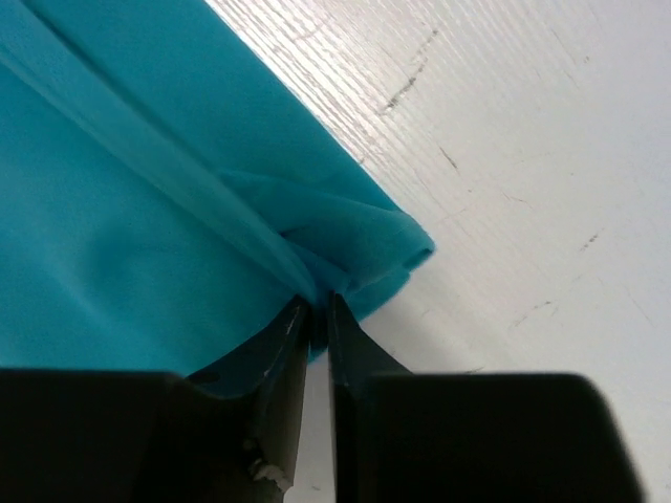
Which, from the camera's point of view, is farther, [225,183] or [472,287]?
[472,287]

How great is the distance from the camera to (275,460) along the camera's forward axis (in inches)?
3.04

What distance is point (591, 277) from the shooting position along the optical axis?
0.607 feet

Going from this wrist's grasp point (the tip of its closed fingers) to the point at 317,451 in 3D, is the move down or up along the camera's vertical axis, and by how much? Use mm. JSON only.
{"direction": "down", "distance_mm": 75}

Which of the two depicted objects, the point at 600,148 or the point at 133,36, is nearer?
the point at 133,36

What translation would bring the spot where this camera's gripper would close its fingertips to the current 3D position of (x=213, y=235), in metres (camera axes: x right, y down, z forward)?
(-0.042, -0.026, 0.014)

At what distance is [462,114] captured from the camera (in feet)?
0.529

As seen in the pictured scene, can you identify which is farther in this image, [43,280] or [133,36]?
[43,280]

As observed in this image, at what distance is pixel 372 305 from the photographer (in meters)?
0.175

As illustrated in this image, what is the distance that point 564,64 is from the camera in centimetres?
16.0

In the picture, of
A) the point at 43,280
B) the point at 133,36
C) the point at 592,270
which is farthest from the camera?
the point at 592,270

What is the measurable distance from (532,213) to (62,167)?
18.8cm

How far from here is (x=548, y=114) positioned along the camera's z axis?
164mm

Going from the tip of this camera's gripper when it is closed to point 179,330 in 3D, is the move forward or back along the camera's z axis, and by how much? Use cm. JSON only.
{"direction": "forward", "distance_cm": 2.3}

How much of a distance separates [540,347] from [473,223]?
0.071m

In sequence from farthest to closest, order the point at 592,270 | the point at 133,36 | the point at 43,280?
the point at 592,270 → the point at 43,280 → the point at 133,36

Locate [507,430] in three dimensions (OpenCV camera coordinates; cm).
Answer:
(1.3, 1.3, 3.1)

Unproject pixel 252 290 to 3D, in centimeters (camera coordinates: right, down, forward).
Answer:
(-3.4, 1.4, 16.9)

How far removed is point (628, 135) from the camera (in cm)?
17.0

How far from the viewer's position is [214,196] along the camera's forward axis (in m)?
0.154

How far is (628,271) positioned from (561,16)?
11.4 cm

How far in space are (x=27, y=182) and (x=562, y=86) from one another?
0.691 ft

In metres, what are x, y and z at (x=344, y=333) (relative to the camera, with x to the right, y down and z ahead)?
(0.002, 0.019, 0.102)

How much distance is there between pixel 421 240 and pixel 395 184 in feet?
0.081

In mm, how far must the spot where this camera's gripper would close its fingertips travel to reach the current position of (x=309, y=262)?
20

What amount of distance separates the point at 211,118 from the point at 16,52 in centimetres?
6.7

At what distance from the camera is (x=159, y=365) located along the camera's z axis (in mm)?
176
